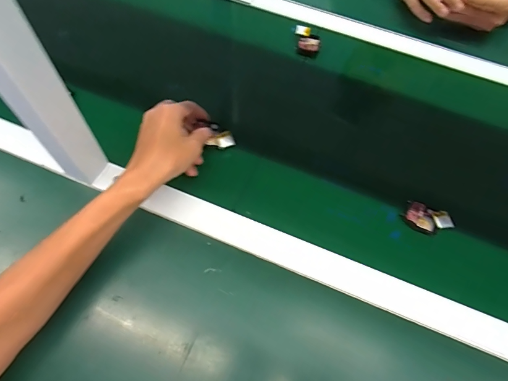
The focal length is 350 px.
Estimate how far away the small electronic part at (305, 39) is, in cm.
60.5
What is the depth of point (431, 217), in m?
0.44
